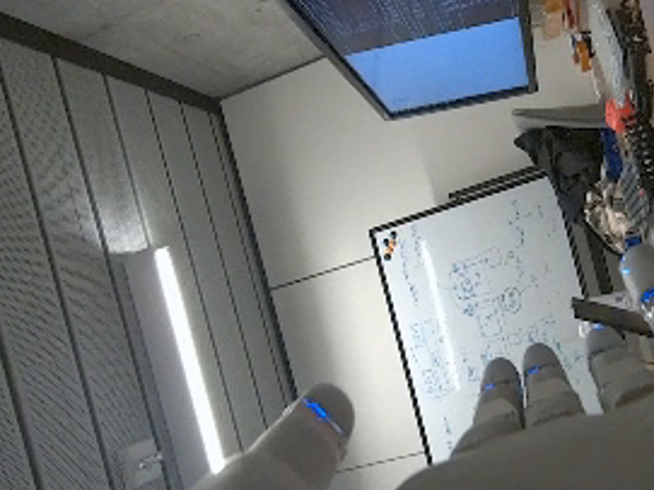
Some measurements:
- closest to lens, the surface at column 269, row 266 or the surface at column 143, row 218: the surface at column 143, row 218
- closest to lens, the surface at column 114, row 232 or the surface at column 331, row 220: the surface at column 114, row 232
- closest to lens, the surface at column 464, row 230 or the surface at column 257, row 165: the surface at column 464, row 230
